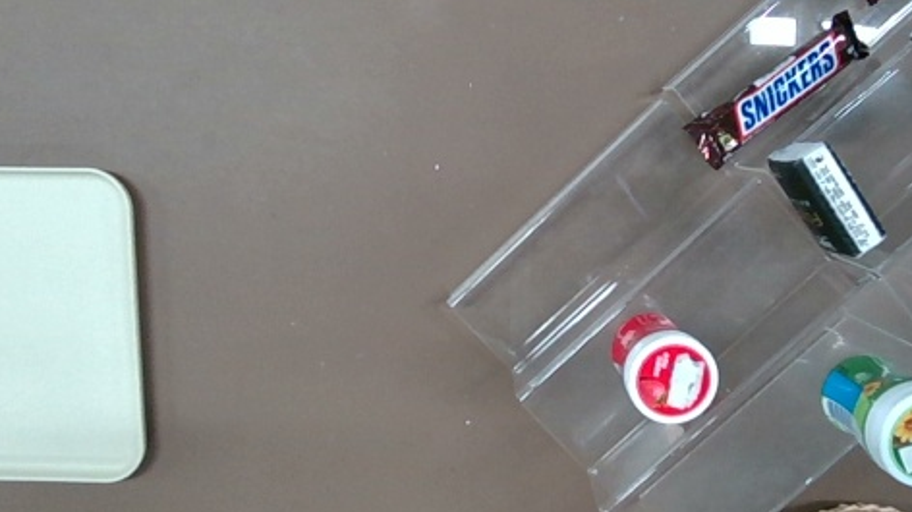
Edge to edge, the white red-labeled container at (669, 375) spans 1.9in.
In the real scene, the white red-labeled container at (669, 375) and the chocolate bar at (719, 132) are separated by 7.4in, point to point.
